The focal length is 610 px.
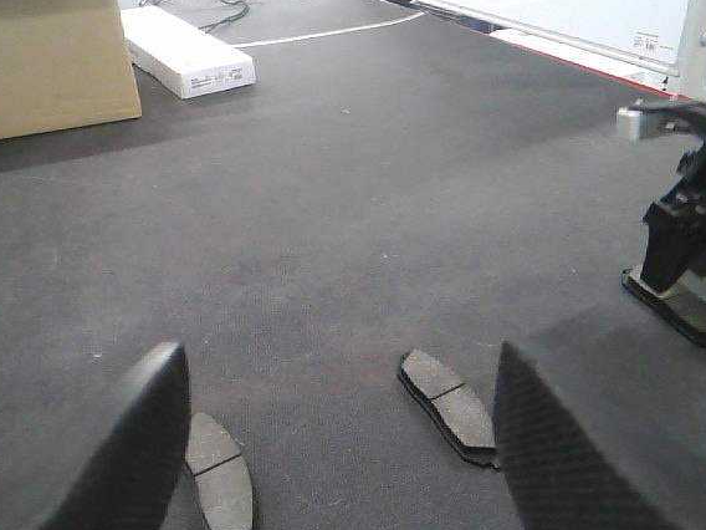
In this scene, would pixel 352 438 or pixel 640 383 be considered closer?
pixel 352 438

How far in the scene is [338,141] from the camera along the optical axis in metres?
0.87

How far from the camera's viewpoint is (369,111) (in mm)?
965

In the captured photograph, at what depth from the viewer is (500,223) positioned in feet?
2.19

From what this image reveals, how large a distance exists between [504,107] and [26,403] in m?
0.77

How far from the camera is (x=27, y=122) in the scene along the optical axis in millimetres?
901

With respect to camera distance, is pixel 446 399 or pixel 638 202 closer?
pixel 446 399

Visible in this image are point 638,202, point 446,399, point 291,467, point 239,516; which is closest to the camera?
point 239,516

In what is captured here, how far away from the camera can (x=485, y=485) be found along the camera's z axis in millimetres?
406

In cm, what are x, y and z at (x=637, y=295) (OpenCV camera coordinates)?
(25.2, 2.7, 55.6)

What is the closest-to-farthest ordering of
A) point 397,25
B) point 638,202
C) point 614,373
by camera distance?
point 614,373, point 638,202, point 397,25

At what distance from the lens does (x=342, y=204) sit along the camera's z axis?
713 millimetres

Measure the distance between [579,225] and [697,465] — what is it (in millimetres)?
609

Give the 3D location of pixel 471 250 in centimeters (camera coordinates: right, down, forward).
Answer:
(12.0, -1.5, 62.4)

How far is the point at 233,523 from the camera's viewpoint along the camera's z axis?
1.227 ft

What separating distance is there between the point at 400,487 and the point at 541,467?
1.057ft

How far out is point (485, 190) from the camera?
72.9 centimetres

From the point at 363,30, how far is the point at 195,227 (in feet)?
2.94

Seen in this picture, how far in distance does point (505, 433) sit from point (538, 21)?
128.0 cm

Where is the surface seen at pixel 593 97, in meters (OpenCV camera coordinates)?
(0.384, -0.268, 0.981)

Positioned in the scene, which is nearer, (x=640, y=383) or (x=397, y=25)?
(x=640, y=383)

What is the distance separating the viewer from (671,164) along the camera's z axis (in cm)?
77.0

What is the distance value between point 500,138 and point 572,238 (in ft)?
0.87
